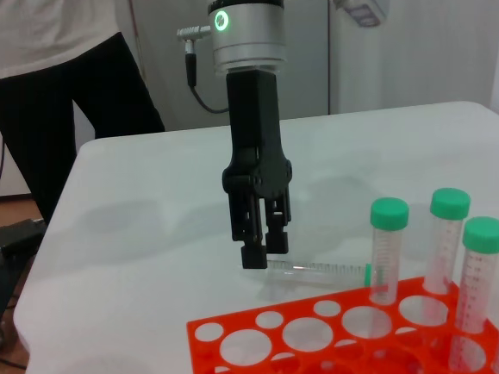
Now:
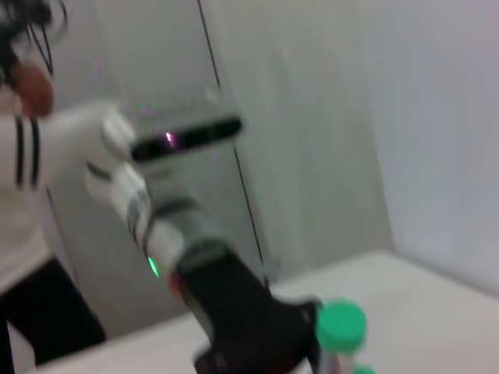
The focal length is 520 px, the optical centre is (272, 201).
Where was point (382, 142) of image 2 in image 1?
out of view
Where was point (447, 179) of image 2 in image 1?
out of view
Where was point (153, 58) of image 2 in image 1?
out of view
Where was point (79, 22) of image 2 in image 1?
out of view
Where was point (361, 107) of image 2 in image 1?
out of view
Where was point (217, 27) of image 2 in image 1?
out of view
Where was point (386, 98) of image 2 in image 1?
out of view
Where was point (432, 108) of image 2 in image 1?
out of view
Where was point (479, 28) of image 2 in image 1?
out of view
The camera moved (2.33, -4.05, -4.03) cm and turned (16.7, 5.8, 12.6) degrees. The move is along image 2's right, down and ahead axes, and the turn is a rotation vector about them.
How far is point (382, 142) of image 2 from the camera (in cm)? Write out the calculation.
Same point in image 1: out of view, so can't triangulate
Estimated depth ~ 88.2 cm
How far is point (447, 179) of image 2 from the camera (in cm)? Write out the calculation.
Same point in image 1: out of view, so can't triangulate
Estimated depth ~ 75.0 cm
